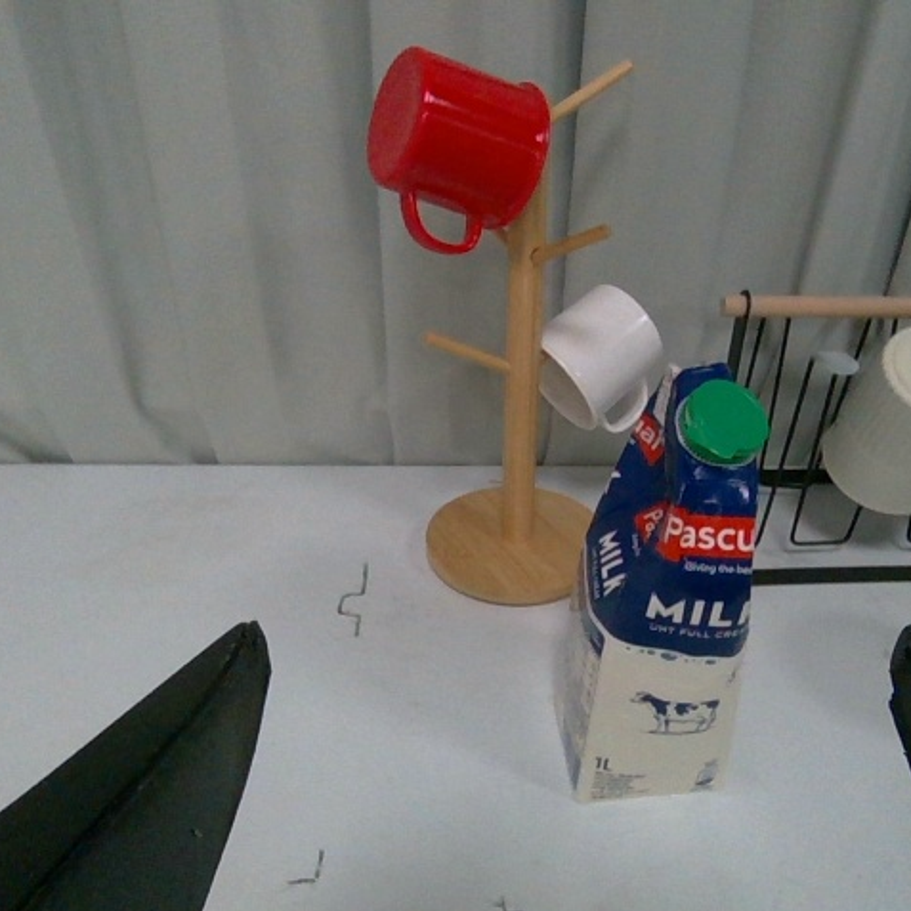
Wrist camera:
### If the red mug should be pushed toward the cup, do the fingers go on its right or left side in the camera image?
Left.

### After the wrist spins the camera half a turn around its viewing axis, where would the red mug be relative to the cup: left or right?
Right.

